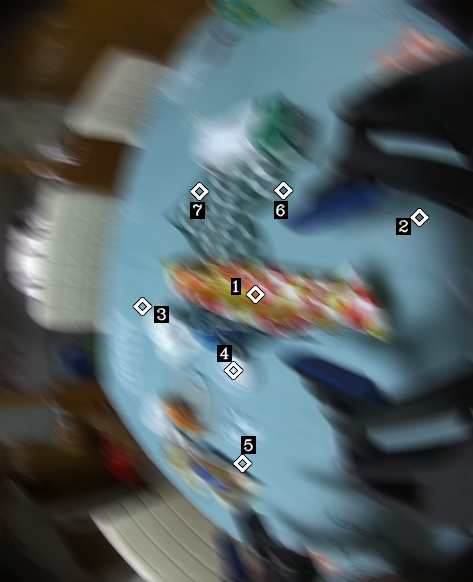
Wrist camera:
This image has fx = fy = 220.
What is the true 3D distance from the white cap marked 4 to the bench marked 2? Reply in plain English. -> My estimate is 0.197 metres.
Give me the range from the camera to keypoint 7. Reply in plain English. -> Its depth is about 0.246 metres.
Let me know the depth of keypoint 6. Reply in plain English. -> The depth is 0.171 metres.
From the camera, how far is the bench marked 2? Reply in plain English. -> Its depth is about 0.100 metres.
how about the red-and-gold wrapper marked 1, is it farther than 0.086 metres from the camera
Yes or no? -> Yes.
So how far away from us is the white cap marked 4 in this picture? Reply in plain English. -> About 0.201 metres from the camera.
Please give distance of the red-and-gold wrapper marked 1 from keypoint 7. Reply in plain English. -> Roughly 0.153 metres in a straight line.
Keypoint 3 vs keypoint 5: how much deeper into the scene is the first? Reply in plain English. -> 0.140 metres behind.
